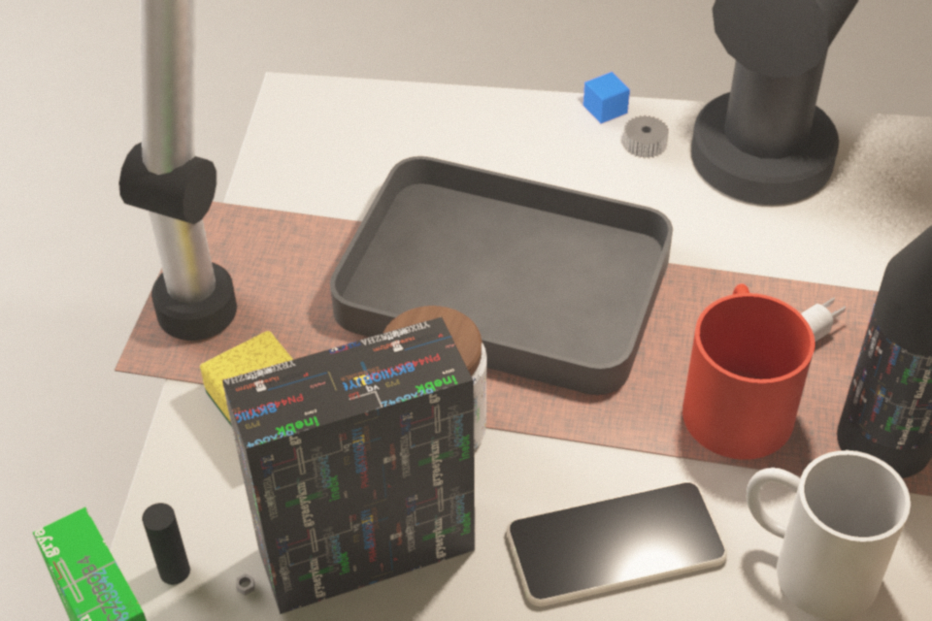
(1) At what distance from the camera does the cylinder near (166, 543) appear? Use a full sentence.
Solution: The scene depth at the cylinder near (166, 543) is 104.2 centimeters.
(2) Tell me which of the box near (357, 461) and the cube near (606, 97) is more distant from the lens. Use a full sentence.
Solution: In this photo, of the box near (357, 461) and the cube near (606, 97), the more distant one is the cube.
(3) If I'm looking through this camera, how far away is the mug near (825, 555)? Use a full sentence.
Solution: The estimated depth of the mug near (825, 555) from the camera is 100.3 centimeters.
(4) Estimate depth: the spot at (903, 381). Use a full sentence.
Solution: Relative to the camera, the spot at (903, 381) sits at a depth of 105.3 centimeters.
